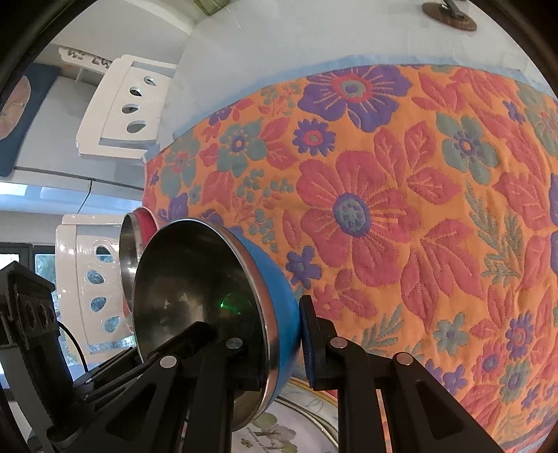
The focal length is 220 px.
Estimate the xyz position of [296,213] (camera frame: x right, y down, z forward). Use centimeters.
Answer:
(1.3, -2.7, 18.3)

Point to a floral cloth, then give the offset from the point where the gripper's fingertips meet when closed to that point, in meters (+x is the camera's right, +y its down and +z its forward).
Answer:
(401, 209), offset (0.089, -0.063, 0.013)

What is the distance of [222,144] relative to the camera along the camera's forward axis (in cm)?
23.0

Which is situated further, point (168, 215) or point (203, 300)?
point (168, 215)

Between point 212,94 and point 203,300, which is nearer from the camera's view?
point 203,300

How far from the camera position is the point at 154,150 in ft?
1.034

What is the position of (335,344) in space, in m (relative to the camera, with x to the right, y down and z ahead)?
(0.021, 0.039, 0.076)

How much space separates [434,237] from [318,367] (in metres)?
0.127

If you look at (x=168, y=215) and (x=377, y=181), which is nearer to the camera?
(x=377, y=181)

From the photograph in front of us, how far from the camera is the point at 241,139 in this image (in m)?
0.216

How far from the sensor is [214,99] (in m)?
0.259

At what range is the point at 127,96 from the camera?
1.090ft

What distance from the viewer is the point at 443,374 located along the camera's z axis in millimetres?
114

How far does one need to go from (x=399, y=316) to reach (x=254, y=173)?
18.3 centimetres

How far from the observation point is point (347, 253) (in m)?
0.161

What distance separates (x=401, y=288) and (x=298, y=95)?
0.209 metres

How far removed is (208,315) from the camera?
156 millimetres

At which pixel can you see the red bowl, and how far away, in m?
(134,230), 0.184 m

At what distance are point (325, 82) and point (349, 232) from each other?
0.528ft
